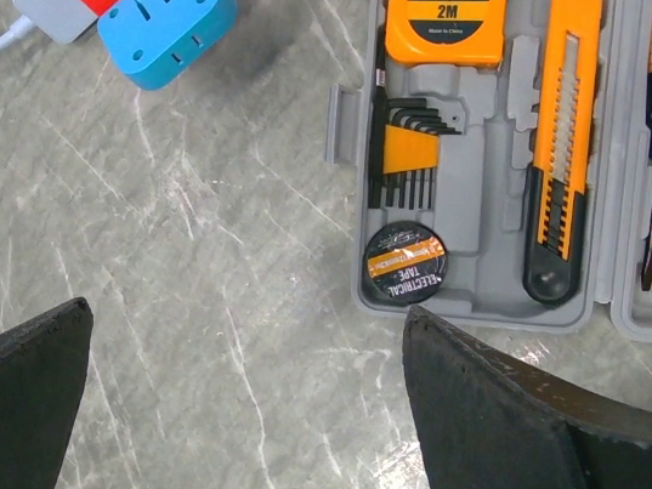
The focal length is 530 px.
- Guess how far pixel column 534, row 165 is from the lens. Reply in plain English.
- Somewhere near 282 mm.
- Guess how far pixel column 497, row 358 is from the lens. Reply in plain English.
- Somewhere near 107 mm.
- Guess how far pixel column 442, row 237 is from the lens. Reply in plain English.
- Somewhere near 294 mm.
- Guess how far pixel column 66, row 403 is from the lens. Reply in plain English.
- Somewhere near 122 mm.
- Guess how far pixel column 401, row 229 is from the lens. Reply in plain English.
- Somewhere near 292 mm.
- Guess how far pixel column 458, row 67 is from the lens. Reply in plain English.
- Somewhere near 287 mm.
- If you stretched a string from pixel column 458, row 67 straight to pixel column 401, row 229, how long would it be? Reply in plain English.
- Just about 91 mm.
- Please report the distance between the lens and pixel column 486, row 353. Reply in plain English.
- Maybe 109 mm.
